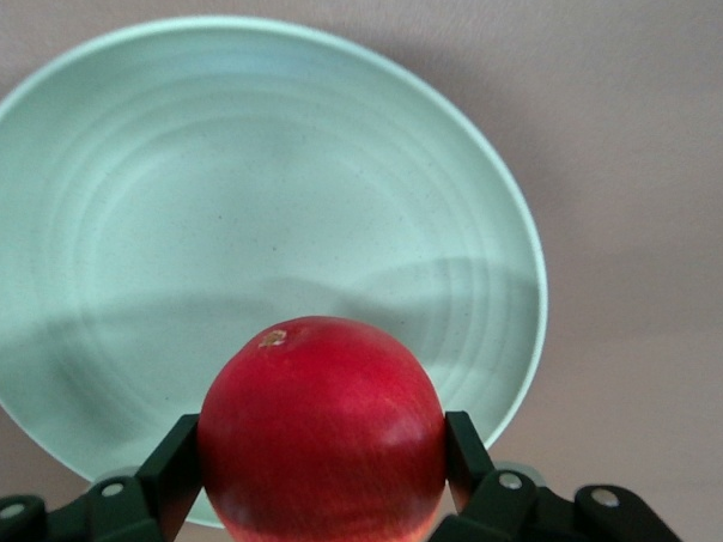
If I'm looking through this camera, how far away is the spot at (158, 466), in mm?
120 millimetres
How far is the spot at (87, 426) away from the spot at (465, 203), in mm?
188 millimetres
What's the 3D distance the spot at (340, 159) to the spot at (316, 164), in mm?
9 millimetres
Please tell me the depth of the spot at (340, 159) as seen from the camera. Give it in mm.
164 millimetres
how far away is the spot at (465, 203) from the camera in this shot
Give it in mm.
163 millimetres
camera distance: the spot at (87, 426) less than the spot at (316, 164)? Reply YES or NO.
NO
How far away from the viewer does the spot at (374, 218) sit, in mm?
174 millimetres
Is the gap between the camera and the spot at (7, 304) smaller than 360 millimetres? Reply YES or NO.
YES
